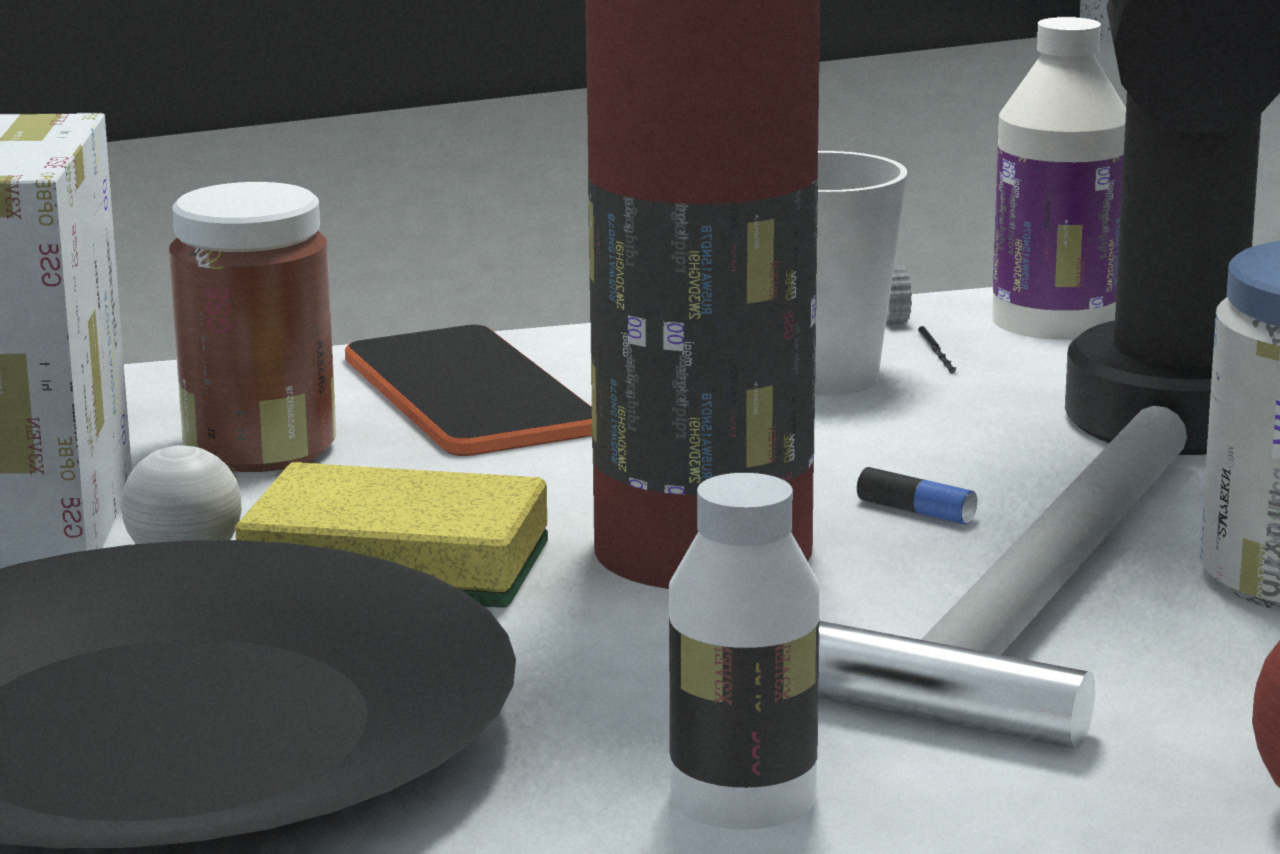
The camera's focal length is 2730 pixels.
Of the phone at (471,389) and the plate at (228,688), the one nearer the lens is the plate.
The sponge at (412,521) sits 41.5in from the camera.
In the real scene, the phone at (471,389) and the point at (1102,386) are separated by 11.3in, point to point.
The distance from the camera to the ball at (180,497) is 41.7in.
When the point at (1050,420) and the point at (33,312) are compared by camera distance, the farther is the point at (1050,420).
